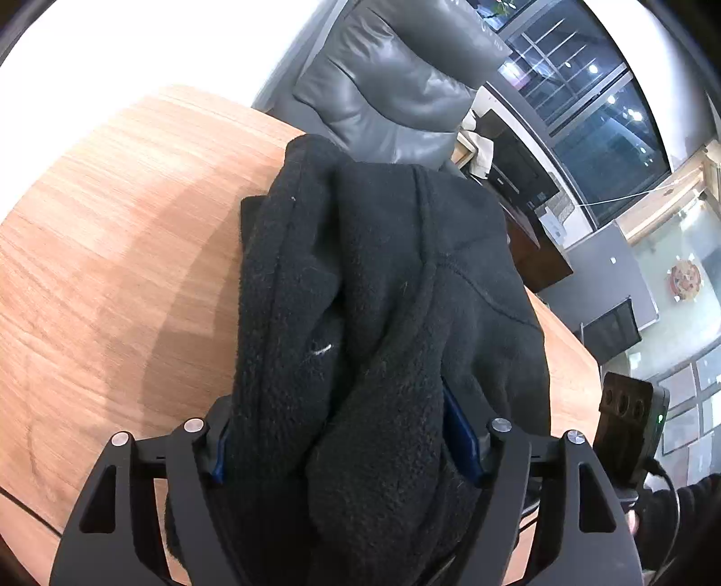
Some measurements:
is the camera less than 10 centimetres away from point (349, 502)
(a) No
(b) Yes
b

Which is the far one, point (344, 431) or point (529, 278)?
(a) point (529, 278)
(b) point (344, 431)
a

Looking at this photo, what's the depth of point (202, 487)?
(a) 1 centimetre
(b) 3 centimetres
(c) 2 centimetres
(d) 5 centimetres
d

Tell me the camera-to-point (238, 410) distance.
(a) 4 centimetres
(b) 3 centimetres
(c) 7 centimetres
c

